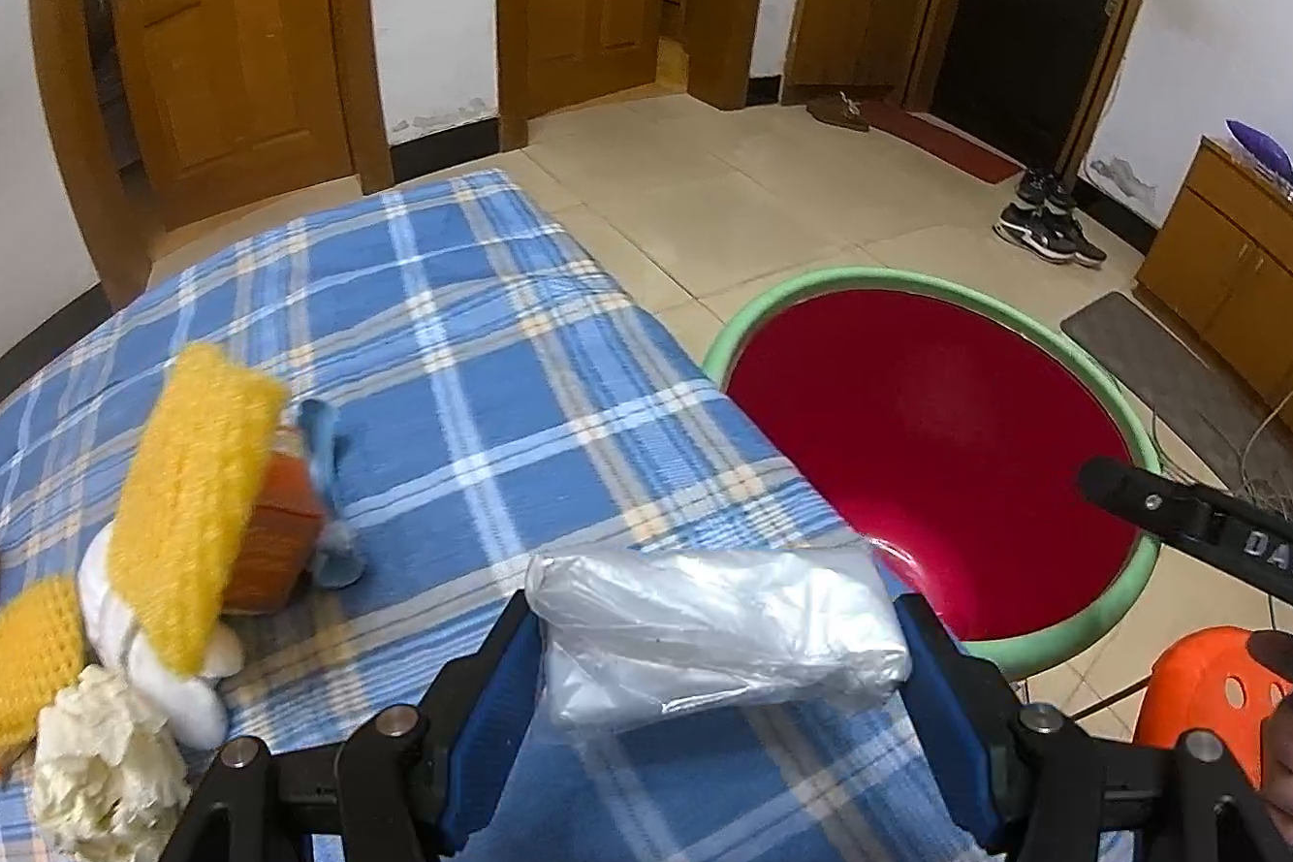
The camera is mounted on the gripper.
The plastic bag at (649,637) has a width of 2.9 centimeters.
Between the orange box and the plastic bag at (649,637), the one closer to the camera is the plastic bag.
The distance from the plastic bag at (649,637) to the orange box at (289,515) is 11.8 centimeters.
